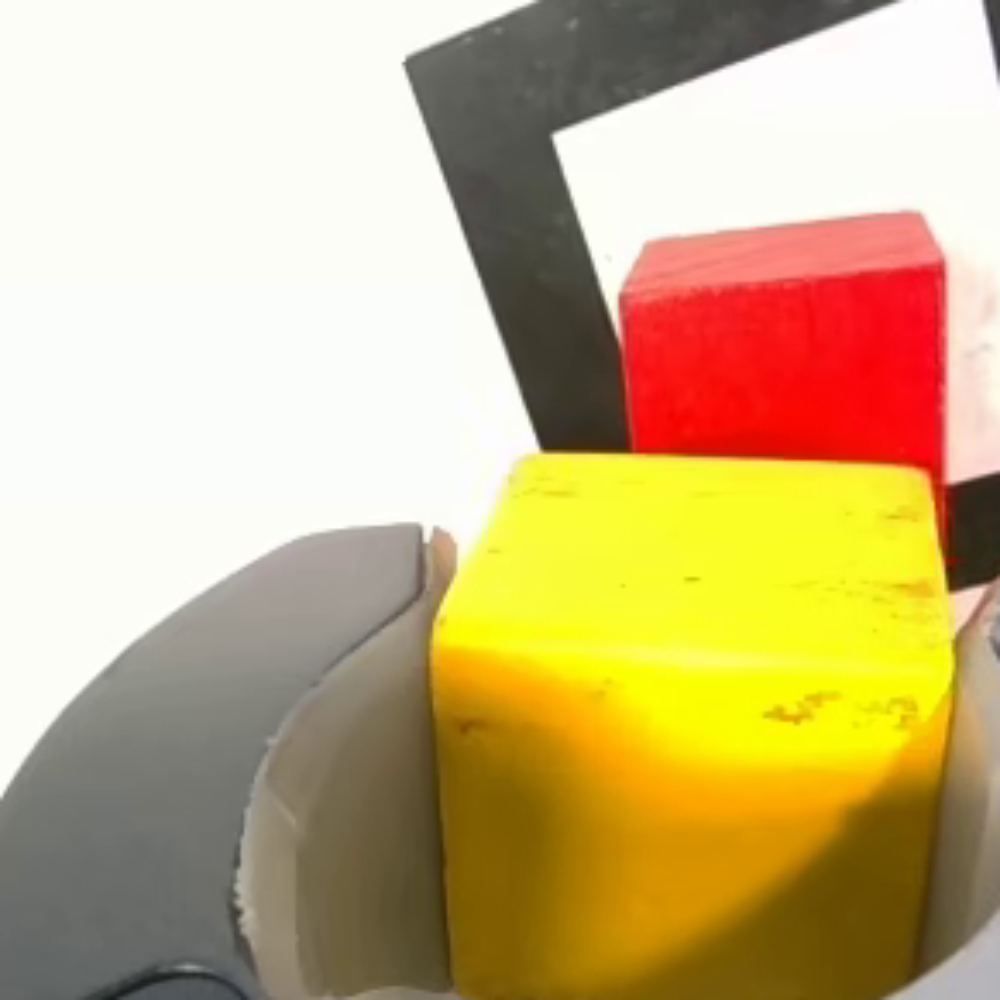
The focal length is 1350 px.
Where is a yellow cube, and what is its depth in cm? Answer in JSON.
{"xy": [692, 664], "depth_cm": 9.8}
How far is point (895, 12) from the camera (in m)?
0.183
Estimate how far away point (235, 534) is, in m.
0.243
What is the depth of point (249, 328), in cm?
22.5
